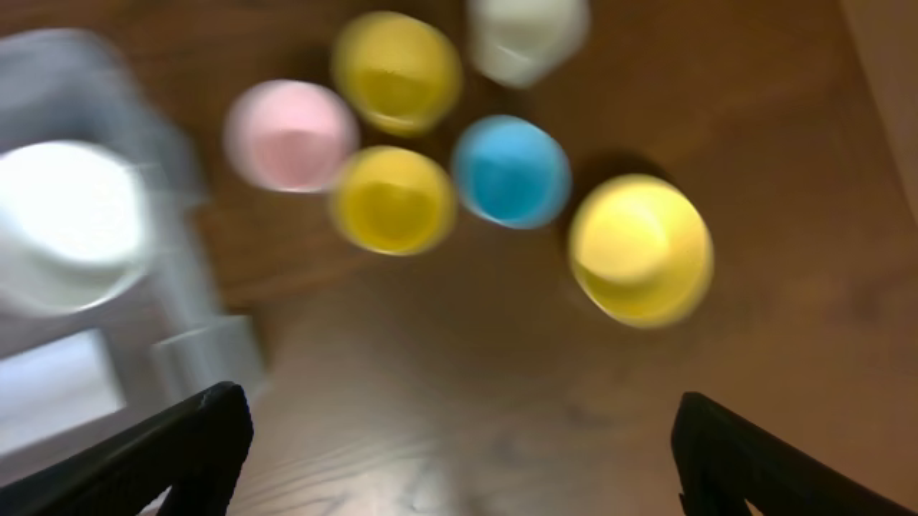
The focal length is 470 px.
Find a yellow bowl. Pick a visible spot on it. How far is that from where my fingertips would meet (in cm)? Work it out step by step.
Where the fingertips would meet: pixel (453, 426), depth ≈ 9.5 cm
Yellow bowl: pixel (641, 250), depth ≈ 43.3 cm
Forward = object depth - fingertip depth = 43.3 - 9.5 = 33.8 cm
Right of the fingertips ≈ 17.4 cm
Down from the fingertips ≈ -4.0 cm
Total distance = √(forward² + right² + down²) = √(33.8² + 17.4² + (-4.0)²) = 38.2 cm
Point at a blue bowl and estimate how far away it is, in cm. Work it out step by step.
Location: (511, 171)
Edge pixels: (489, 218), (535, 126)
Span in pixels = √((535 - 489)² + (218 - 126)²) = 103 px
Actual span ≈ 7.6 cm
Distance from the camera = focal length · actual span / span in pixels = 470 · 7.6 / 103 = 34.7 cm
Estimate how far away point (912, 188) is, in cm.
46.5
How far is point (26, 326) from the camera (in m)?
0.379
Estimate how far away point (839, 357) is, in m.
0.457
